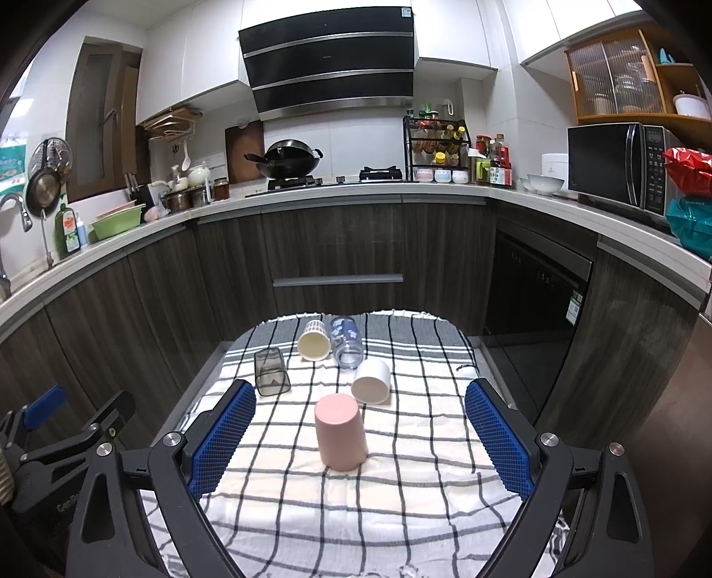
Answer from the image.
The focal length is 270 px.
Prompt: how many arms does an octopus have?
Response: An octopus has eight arms.

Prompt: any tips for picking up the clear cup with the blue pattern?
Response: grip gently, it may be fragile

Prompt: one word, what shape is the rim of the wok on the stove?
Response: round

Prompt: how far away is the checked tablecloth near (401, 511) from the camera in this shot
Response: 28.5 centimetres, roughly.

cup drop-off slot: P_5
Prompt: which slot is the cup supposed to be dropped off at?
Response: The cup goes to slot P_5.

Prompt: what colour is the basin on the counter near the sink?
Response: light green

